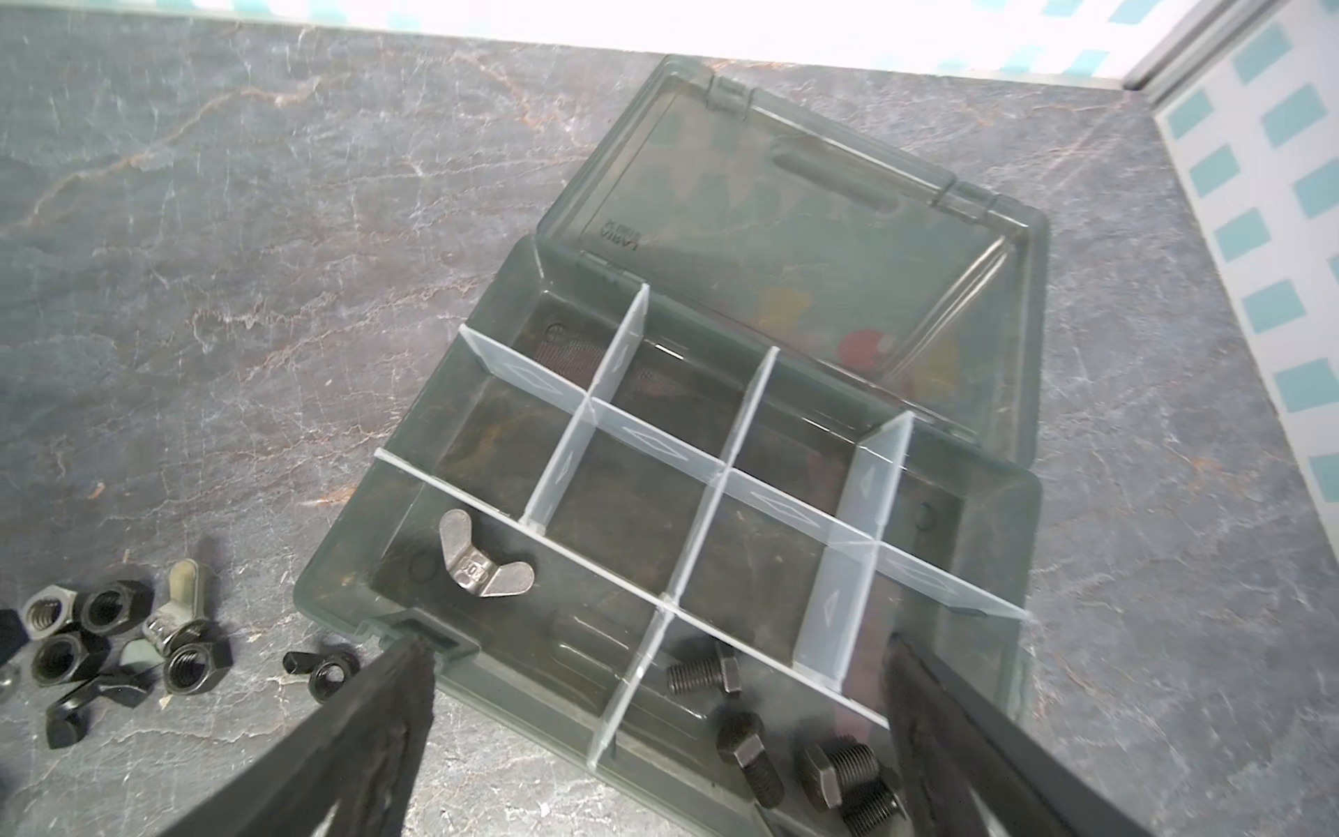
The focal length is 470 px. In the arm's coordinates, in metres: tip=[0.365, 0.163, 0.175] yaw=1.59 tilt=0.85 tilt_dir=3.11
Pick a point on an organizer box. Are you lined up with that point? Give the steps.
Organizer box: pixel (1008, 538)
Where the gripper would land, going straight down: (645, 639)
Gap right in the image ≈ 0.186 m
Gap up in the image ≈ 0.043 m
Image right, in the arm's axes = (cos(yaw), sin(yaw)) = (cos(1.59), sin(1.59)) = (-0.019, 1.000)
Image up, in the arm's axes = (-sin(yaw), cos(yaw)) = (-1.000, -0.019)
Move = gap right × image right + gap up × image up = 0.186 × (-0.019, 1.000) + 0.043 × (-1.000, -0.019) = (-0.047, 0.185) m
Target = tip + move = (0.365, 0.163) + (-0.047, 0.185) = (0.318, 0.348) m
Distance to move = √((-0.047)² + 0.185²) = 0.191 m
Lined up (within 0.02 m)? 0.191 ≥ 0.02, so no
